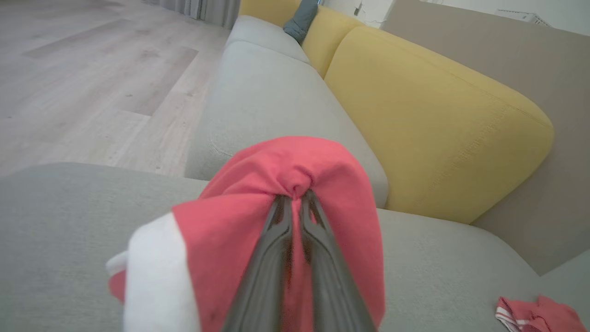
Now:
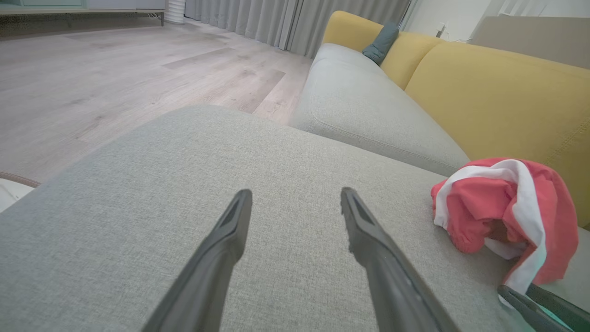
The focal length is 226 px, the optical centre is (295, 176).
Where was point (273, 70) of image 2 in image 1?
[183, 48]
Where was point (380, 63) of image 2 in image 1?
[301, 42]
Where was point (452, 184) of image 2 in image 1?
moved
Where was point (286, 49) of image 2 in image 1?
[199, 17]
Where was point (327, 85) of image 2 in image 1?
[232, 90]
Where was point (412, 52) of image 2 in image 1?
[330, 34]
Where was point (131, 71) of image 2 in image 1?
out of view
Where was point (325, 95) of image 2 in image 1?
[228, 108]
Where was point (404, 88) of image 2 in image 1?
[324, 77]
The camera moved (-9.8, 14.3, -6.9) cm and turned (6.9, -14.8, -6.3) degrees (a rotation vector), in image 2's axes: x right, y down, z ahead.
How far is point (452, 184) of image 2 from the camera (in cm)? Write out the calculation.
Same point in image 1: it moved, so can't triangulate
Estimated depth ≈ 23.7 cm
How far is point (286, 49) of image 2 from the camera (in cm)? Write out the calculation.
Same point in image 1: (199, 17)
Lens distortion: small
Corrected for the turn = (199, 17) rotated by (-6.9, 14.8, 6.3) degrees = (280, 57)
Parallax in y = 57 - 49 = 8 px, too small to triangulate
Estimated depth ≈ 333.1 cm
